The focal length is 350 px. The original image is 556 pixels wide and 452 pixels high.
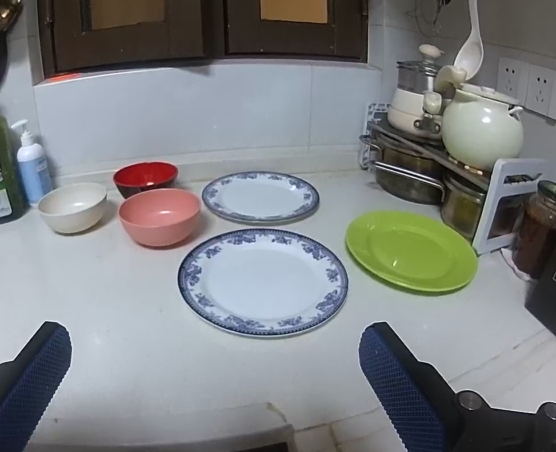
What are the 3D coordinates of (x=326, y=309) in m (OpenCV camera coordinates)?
(0.058, 0.095, 0.396)

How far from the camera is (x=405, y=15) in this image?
67.5 centimetres

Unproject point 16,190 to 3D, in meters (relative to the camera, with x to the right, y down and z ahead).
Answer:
(-0.492, -0.068, 0.534)

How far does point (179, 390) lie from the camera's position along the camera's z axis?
29.6 cm

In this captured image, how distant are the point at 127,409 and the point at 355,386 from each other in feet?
0.707

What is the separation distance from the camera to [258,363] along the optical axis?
0.335 metres

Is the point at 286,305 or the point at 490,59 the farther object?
the point at 490,59

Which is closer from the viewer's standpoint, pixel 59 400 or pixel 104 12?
pixel 59 400

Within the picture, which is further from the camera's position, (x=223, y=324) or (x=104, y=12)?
(x=104, y=12)

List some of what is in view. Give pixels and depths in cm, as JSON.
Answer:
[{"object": "table", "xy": [119, 341], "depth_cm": 33.7}]

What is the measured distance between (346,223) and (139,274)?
347 millimetres

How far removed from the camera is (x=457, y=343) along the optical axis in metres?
0.363

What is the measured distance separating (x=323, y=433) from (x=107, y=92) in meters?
0.657

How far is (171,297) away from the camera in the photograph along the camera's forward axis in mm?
409

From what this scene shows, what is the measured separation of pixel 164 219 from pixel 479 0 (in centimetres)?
73.3

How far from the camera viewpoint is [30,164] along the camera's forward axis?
535mm

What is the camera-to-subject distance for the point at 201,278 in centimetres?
43.7

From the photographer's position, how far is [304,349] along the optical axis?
35.5 cm
